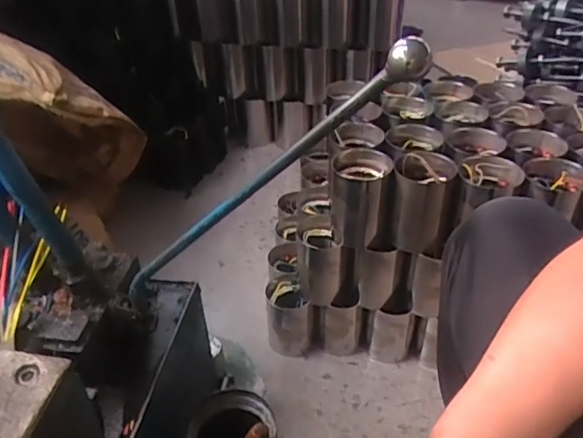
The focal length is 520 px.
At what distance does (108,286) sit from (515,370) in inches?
18.35

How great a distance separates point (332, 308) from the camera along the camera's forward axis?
92.1 centimetres

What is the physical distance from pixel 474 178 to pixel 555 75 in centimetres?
92.8

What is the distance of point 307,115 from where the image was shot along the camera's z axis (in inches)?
62.53

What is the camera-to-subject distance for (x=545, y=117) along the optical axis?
0.895 m

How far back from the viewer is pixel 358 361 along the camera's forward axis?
97.9 centimetres

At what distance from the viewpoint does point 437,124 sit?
2.933 ft

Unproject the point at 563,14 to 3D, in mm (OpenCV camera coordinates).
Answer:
(750, -563, 1445)

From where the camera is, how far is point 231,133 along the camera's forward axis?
65.25 inches

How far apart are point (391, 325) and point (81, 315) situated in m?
0.524

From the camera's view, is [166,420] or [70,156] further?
[70,156]

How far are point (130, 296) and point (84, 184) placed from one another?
58.4 cm

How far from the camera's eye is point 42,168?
1067mm

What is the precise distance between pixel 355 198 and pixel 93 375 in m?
0.429

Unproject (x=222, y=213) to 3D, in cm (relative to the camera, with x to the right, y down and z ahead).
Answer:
(-6.4, -0.5, 48.5)

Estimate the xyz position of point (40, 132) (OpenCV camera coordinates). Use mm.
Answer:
(-474, -163, 991)

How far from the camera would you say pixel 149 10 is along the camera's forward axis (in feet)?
4.635

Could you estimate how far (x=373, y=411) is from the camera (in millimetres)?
890

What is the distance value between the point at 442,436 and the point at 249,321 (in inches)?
29.07

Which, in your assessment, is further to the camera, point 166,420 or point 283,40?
point 283,40

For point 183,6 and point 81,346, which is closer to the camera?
point 81,346

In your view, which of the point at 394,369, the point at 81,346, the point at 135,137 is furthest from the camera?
the point at 135,137

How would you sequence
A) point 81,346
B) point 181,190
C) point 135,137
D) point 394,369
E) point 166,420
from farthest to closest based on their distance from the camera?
1. point 181,190
2. point 135,137
3. point 394,369
4. point 166,420
5. point 81,346
